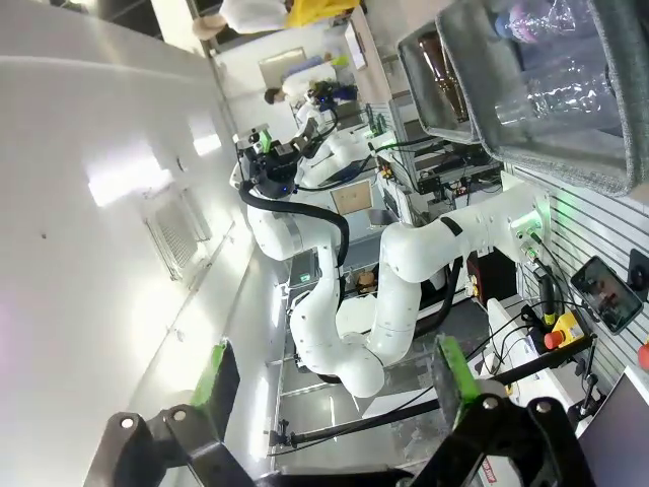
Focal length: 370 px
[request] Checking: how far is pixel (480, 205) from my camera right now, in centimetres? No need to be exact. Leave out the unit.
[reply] 82
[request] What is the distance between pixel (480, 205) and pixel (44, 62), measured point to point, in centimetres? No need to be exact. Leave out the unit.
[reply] 270
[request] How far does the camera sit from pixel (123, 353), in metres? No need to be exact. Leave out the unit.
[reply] 1.91
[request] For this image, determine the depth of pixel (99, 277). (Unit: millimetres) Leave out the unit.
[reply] 1928
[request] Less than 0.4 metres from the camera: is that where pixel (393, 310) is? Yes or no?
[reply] no
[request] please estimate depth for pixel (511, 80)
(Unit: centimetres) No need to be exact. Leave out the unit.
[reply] 44
